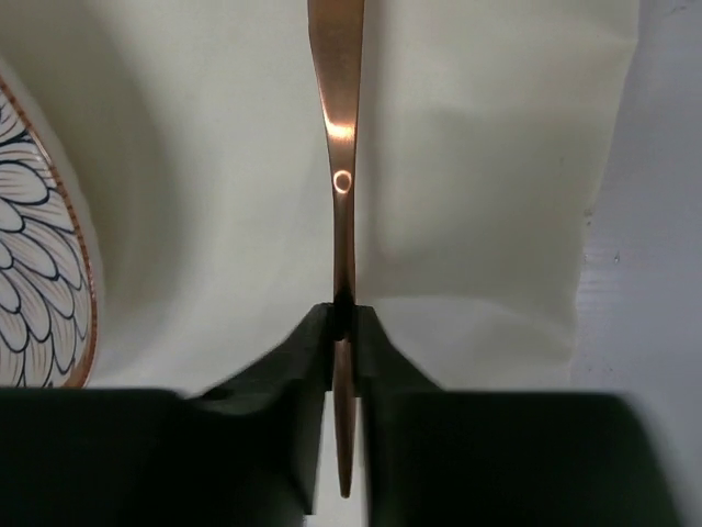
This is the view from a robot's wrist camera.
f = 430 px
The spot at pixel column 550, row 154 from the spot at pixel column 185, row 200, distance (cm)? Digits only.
12.3
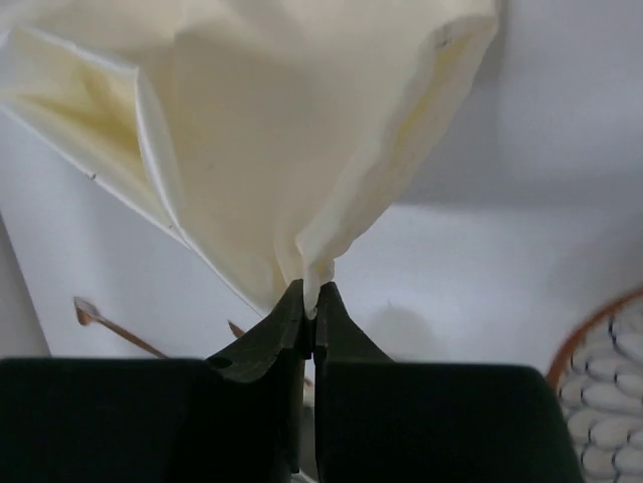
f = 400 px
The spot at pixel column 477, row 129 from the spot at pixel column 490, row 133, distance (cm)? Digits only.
0.8
